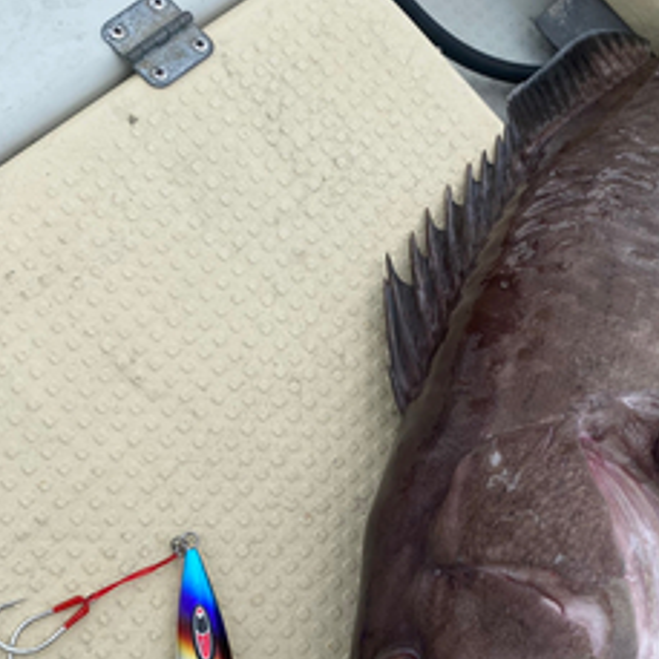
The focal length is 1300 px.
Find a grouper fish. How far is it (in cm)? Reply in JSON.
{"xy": [605, 458], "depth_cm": 52.6}
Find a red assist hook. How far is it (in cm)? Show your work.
Location: (70, 620)
Edges: (7, 651), (188, 539)
Span in the image = √((188 - 7)² + (651 - 539)²) = 213 px
Actual span ≈ 9.1 cm
Distance = focal length × actual span / span in the image = 1300 × 9.1 / 213 = 55.5 cm
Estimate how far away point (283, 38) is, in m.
0.670
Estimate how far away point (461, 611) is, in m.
0.493
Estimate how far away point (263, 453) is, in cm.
60.4
